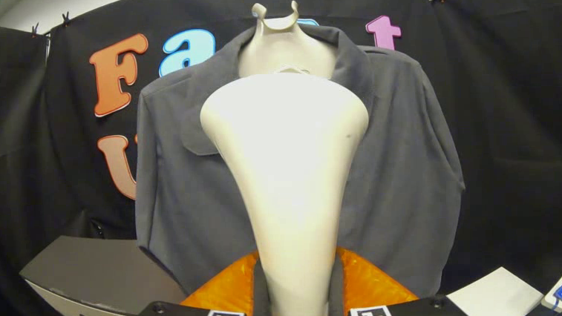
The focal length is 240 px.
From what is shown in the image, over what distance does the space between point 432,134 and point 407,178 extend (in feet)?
0.249

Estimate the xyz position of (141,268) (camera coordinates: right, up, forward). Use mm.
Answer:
(-338, -308, 438)

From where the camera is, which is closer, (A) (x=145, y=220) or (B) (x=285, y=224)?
(B) (x=285, y=224)

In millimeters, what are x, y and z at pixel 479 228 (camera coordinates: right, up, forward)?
(997, -446, 844)

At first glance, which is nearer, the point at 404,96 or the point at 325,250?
the point at 325,250

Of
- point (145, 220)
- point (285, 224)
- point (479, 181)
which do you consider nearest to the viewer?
point (285, 224)

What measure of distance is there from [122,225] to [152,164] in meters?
1.041

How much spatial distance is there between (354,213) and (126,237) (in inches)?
48.76

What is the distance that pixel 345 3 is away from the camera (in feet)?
2.751

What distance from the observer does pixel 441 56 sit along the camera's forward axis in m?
0.928

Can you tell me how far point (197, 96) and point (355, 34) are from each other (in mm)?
898

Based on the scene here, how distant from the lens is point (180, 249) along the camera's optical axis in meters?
0.273

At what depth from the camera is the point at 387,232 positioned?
29.2 centimetres

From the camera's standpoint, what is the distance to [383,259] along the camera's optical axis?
295mm

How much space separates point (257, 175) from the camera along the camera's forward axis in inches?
4.55

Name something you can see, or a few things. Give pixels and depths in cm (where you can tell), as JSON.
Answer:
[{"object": "dark grey jacket", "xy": [411, 169], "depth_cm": 28.4}, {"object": "white sheet", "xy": [497, 297]}, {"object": "cream garment steamer", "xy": [292, 184], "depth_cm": 11.1}, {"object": "pale mannequin torso", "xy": [283, 47], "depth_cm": 27.6}]

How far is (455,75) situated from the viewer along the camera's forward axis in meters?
0.909

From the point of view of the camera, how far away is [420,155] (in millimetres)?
282
